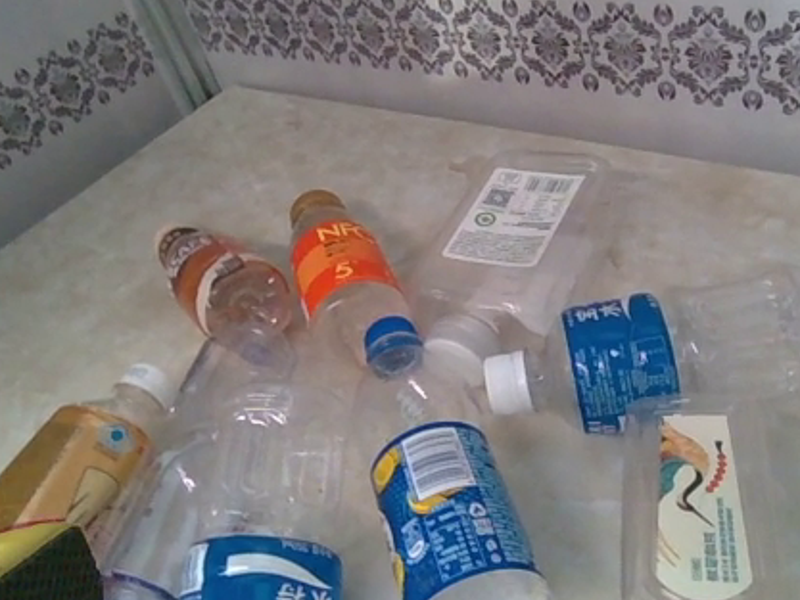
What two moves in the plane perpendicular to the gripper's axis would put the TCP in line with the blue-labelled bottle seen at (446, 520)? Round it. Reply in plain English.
Aligning the claw with the blue-labelled bottle seen at (446, 520) in the gripper's own frame takes 1 centimetre to the left and 14 centimetres down.

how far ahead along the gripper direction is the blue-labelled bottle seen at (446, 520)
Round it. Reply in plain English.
The forward offset of the blue-labelled bottle seen at (446, 520) from the gripper's fingertips along the gripper's pointing direction is 16 centimetres.

